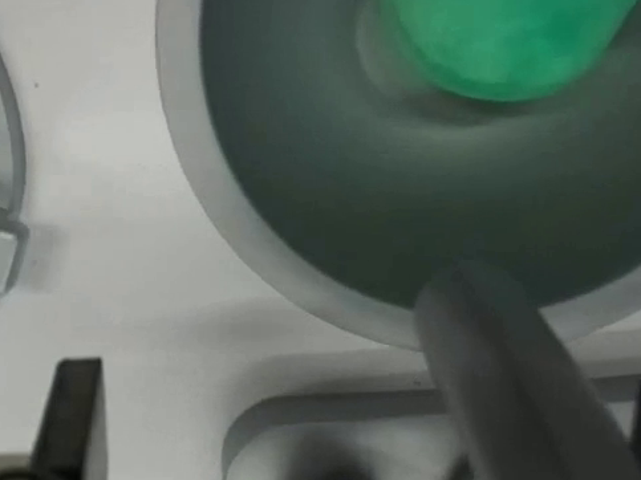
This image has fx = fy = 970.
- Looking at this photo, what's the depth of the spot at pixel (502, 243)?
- About 29.6 centimeters.
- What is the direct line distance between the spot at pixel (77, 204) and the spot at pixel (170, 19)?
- Somewhere around 5.8 centimeters.
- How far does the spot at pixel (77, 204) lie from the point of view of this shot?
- Maybe 27.3 centimeters.
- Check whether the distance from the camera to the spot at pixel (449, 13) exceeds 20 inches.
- No.
